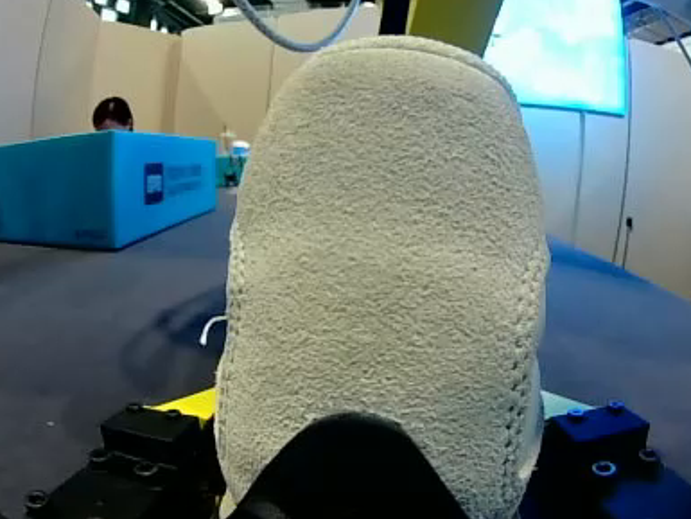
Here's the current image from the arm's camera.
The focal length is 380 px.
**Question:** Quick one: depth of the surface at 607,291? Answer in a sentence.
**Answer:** The camera is 32.3 cm from the surface at 607,291.

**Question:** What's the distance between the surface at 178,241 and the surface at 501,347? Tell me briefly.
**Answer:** Roughly 46.2 cm in a straight line.

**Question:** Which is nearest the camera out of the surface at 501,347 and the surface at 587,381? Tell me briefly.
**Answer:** The surface at 501,347, I think.

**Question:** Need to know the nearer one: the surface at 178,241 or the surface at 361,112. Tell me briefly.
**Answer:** Should be the surface at 361,112.

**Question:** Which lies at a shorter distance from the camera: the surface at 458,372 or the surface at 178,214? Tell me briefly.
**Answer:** The surface at 458,372, it seems.

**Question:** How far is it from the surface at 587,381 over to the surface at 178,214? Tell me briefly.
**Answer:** Looks like 57.7 cm.

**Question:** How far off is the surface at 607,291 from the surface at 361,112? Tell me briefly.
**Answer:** 36.6 cm or so.

